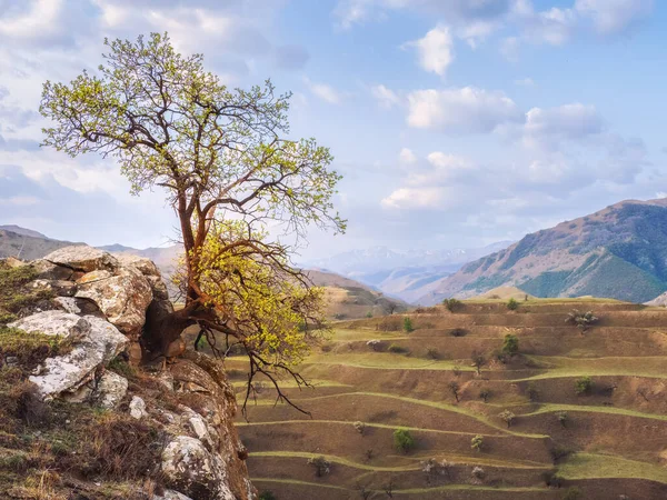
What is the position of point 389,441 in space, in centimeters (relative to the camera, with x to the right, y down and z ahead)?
(788, 2692, 6400)

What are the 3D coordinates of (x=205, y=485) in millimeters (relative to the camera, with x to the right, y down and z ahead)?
(-2396, 4388, 8508)

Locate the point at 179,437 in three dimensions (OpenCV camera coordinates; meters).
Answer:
(-3.03, 3.69, 8.98)

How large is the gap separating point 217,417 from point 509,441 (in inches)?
2369

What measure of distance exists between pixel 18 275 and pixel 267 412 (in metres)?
62.3

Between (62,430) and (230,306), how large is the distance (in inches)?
256

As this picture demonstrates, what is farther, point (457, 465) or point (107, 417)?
point (457, 465)

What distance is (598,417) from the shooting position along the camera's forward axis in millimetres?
65812

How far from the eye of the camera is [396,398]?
73.1 m

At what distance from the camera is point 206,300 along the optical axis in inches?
521

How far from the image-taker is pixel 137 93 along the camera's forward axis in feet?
46.1

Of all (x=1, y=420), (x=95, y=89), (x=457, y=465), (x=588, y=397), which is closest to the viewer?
(x=1, y=420)

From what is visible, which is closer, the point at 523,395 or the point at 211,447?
the point at 211,447

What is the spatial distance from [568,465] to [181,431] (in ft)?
208

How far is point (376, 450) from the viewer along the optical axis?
207ft

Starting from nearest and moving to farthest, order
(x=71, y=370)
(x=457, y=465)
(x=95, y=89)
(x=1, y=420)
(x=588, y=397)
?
1. (x=1, y=420)
2. (x=71, y=370)
3. (x=95, y=89)
4. (x=457, y=465)
5. (x=588, y=397)

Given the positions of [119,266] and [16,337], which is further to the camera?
[119,266]

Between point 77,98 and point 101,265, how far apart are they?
4833 millimetres

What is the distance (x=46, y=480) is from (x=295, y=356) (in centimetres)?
810

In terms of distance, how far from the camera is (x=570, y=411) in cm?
6725

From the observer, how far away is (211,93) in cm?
1474

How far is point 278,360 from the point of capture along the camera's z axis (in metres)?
14.1

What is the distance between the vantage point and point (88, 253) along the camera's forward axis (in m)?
14.1
